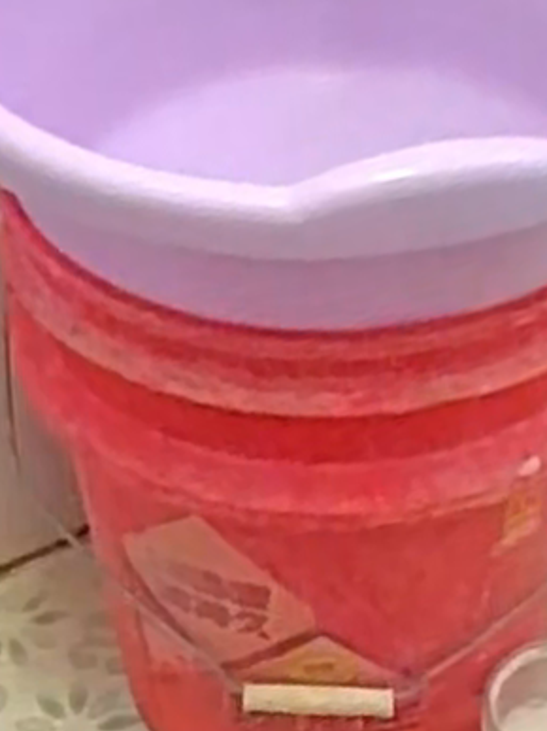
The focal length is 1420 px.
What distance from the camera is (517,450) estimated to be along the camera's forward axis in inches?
24.30

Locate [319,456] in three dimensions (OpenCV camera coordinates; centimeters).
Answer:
(1.9, 3.8, 58.9)

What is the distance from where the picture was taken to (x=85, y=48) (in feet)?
2.400

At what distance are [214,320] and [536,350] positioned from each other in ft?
0.431

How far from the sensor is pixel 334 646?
688 mm

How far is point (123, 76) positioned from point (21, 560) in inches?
13.94

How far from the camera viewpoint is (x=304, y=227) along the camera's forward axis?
476mm

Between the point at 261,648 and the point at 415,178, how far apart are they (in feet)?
1.005

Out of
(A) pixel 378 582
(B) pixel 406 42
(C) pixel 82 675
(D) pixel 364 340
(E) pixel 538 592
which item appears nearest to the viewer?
(D) pixel 364 340

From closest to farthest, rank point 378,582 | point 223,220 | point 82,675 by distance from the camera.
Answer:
point 223,220, point 378,582, point 82,675

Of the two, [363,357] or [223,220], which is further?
[363,357]

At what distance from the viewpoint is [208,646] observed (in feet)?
2.349

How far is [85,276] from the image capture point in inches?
22.78

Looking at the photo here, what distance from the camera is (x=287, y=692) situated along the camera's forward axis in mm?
711

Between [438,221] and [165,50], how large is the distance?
322 mm

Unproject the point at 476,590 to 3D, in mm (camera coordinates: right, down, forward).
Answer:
(95, 105, 657)

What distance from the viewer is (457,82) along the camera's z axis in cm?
80.9

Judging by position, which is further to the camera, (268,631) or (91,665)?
(91,665)

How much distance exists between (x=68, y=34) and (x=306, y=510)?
0.275m

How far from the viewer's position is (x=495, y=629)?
2.309 ft

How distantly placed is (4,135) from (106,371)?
12.7 cm

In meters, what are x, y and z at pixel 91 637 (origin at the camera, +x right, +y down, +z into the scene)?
(-0.120, 0.179, 0.929)

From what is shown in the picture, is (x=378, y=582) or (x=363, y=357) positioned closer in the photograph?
(x=363, y=357)
